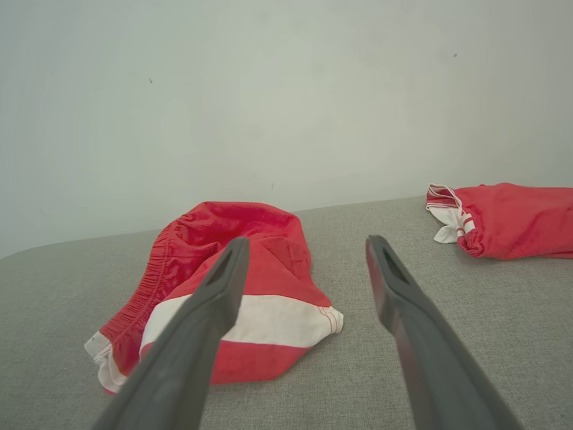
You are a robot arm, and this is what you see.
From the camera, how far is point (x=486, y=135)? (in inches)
~22.0 in.
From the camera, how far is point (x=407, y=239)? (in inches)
~13.6 in.
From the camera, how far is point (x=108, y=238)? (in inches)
~21.1 in.
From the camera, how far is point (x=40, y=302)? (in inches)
~15.1 in.
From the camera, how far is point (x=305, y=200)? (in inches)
~26.2 in.
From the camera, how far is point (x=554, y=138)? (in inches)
~21.2 in.
